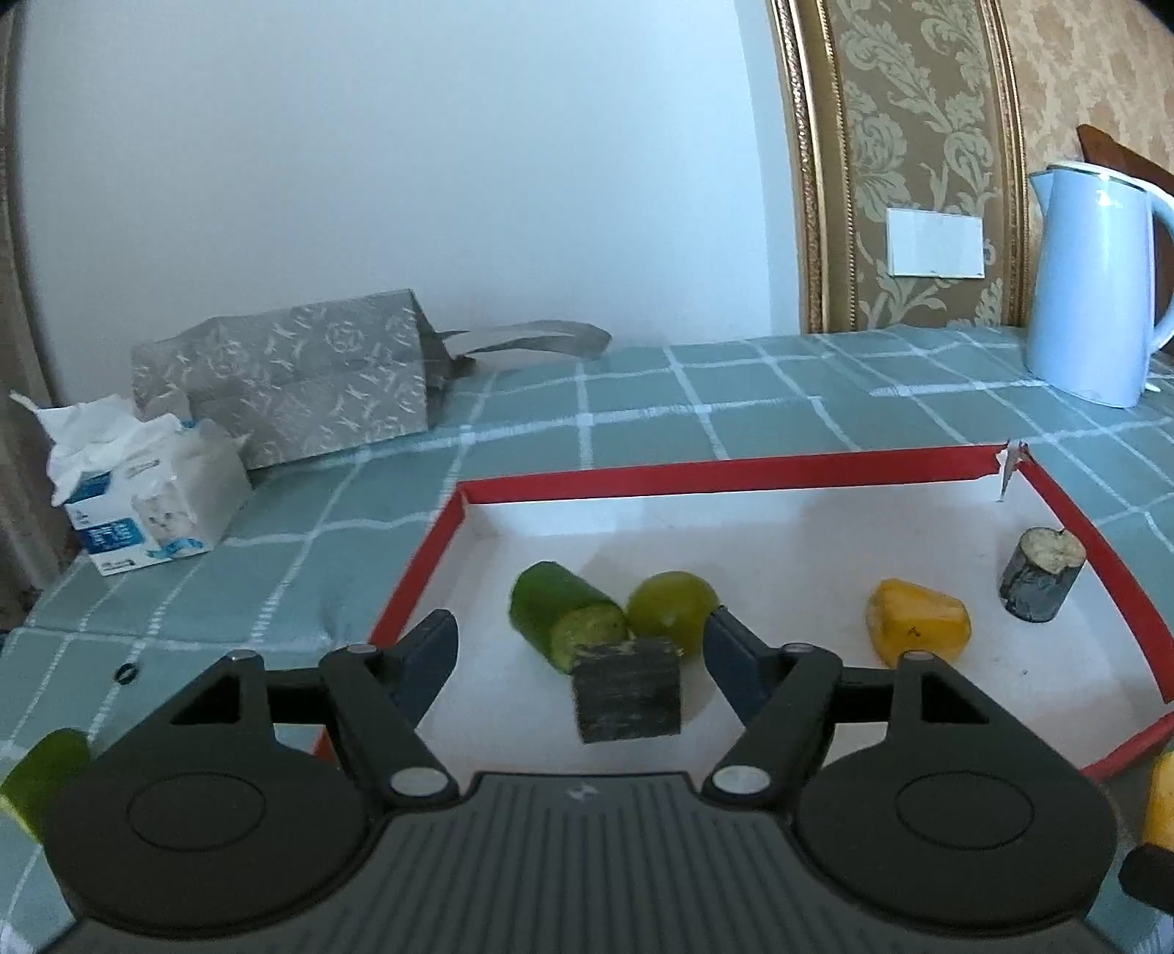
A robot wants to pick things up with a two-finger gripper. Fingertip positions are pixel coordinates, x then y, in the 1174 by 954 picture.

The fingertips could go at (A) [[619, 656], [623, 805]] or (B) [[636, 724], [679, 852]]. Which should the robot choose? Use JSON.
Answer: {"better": "A", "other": "finger_hits_object"}

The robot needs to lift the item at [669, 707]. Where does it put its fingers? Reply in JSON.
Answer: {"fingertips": [[539, 718], [716, 689]]}

